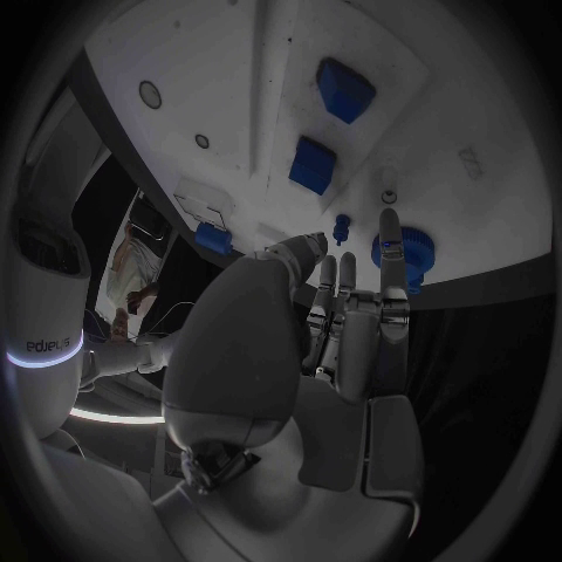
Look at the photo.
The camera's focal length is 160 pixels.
Say how much deeper point (204, 227) sits than point (371, 244). Reply in plain English. Answer: The gap is 9.2 centimetres.
Say how much deeper point (241, 191) sits than point (371, 166). Reply in plain English. Answer: The gap is 7.1 centimetres.
Say how much deeper point (165, 163) sits than point (323, 153). Reply in plain English. Answer: The gap is 6.0 centimetres.
Please tell me the depth of point (411, 206) as seen from the camera. Reply in plain English. Answer: It's 8.9 centimetres away.
Between point (241, 191) and point (371, 244), what's the distance? Reply in plain English. Answer: About 14.3 centimetres.
Estimate how far point (204, 227) lies from point (323, 153) in the physical scene. Reply in plain English. Answer: roughly 23.0 centimetres
